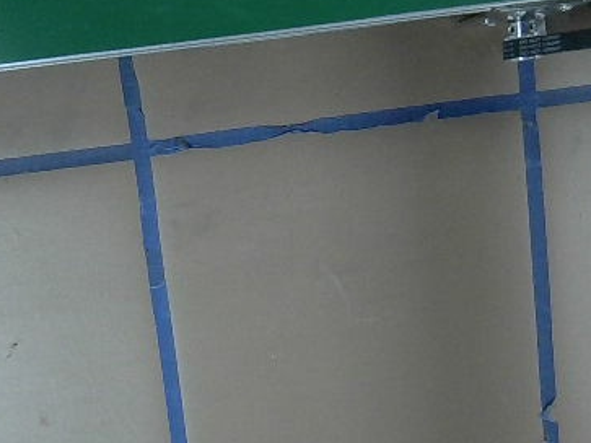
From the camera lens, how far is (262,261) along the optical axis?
46.9cm

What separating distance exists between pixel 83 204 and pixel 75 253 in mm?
31

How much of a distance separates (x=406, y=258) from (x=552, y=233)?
0.305 ft

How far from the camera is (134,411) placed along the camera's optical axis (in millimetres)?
469

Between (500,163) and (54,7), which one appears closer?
(54,7)

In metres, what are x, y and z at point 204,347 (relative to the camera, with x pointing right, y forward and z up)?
(-0.057, 0.470, -0.080)

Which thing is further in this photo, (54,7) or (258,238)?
(258,238)

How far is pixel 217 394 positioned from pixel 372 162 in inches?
6.91

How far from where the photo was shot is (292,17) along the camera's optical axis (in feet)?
1.247

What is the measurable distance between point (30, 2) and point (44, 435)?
10.47 inches

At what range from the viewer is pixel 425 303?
484 mm

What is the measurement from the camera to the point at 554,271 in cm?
49.2

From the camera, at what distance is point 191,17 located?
1.226ft

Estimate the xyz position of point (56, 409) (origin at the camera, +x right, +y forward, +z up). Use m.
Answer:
(-0.151, 0.463, -0.119)

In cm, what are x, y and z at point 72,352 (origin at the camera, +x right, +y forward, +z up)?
(-14.0, 46.0, -8.2)

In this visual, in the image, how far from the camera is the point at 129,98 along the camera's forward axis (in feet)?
1.470

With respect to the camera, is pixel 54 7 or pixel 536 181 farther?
pixel 536 181

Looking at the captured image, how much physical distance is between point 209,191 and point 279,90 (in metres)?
0.074

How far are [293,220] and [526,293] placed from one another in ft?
0.509

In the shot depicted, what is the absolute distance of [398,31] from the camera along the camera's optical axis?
18.26 inches

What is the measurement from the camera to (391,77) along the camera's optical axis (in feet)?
1.530
